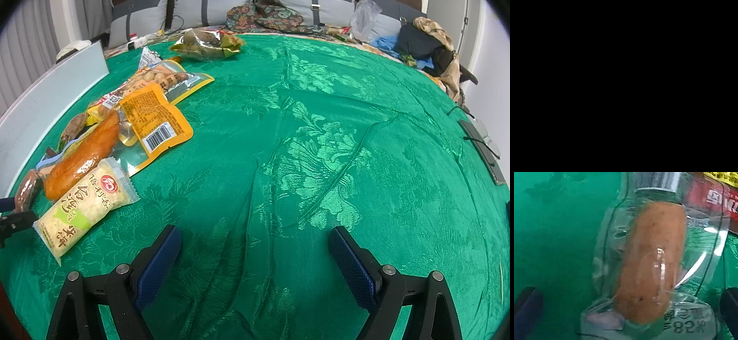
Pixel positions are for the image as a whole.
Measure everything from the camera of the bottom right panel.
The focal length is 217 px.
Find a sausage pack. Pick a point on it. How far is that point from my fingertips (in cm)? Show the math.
Where the fingertips would meet: pixel (629, 284), depth ≈ 13.1 cm
Sausage pack: pixel (648, 264), depth ≈ 9.8 cm
Ahead = object depth - fingertip depth = 9.8 - 13.1 = -3.3 cm
Right of the fingertips ≈ 0.9 cm
Down from the fingertips ≈ -1.8 cm
Distance = sqrt(ahead^2 + right^2 + down^2) = sqrt((-3.3)^2 + 0.9^2 + (-1.8)^2) = 3.9 cm
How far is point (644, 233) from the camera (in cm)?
10.4
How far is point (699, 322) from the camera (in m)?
0.094
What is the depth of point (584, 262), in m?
0.123
